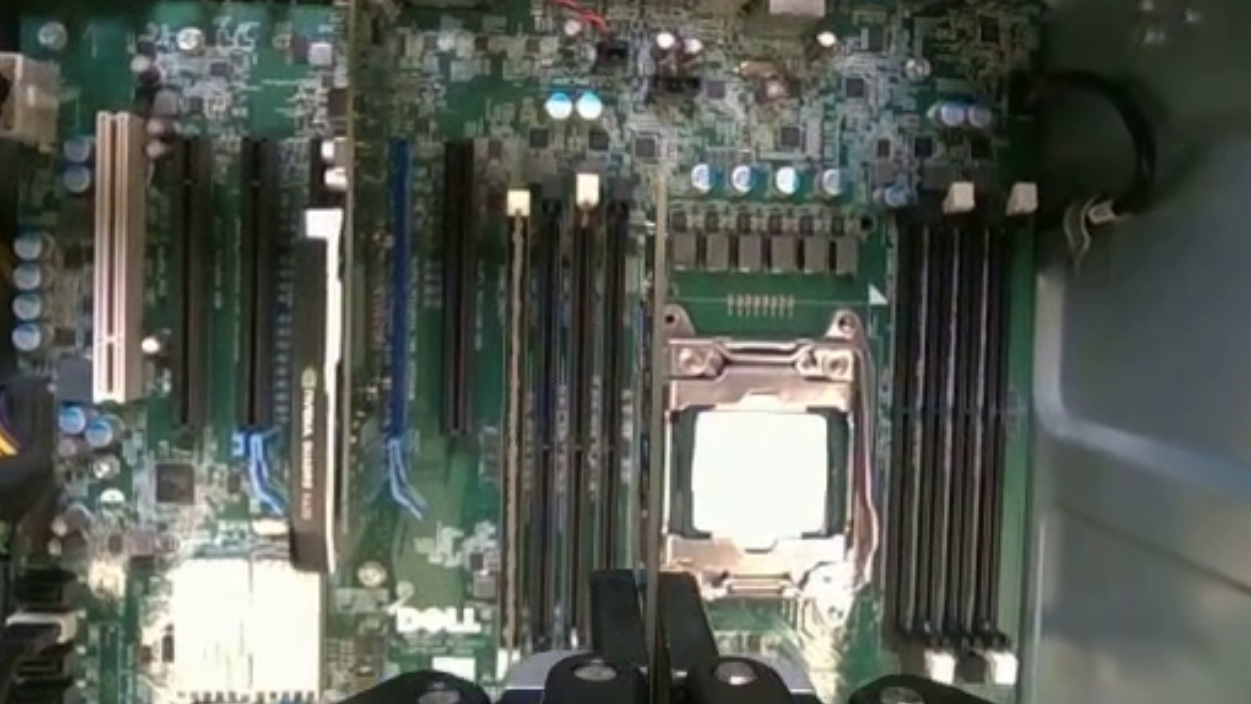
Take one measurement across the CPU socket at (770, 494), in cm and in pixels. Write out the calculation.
Real size ≈ 8.2 cm
Opposite edges: (769, 596), (772, 341)
Size in the image = √((772 - 769)² + (596 - 341)²) = 255 px
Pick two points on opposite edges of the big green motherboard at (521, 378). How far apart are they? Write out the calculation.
Real size ≈ 30.6 cm
Opposite edges: (59, 406), (1026, 349)
Size in the image = √((1026 - 59)² + (406 - 349)²) = 969 px
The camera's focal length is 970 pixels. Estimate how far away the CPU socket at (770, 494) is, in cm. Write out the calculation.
Distance = focal length · real size / size in the image = 970 · 8.2 / 255 = 31.2 cm
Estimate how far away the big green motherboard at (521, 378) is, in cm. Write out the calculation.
Distance = focal length · real size / size in the image = 970 · 30.6 / 969 = 30.6 cm
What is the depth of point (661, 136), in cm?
30.5
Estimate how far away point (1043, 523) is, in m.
0.310
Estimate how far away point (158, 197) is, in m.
0.296
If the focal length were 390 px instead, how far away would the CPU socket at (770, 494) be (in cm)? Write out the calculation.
Distance = focal length · real size / size in the image = 390 · 8.2 / 255 = 12.5 cm
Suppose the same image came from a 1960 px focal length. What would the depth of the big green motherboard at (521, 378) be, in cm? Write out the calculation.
Distance = focal length · real size / size in the image = 1960 · 30.6 / 969 = 61.9 cm
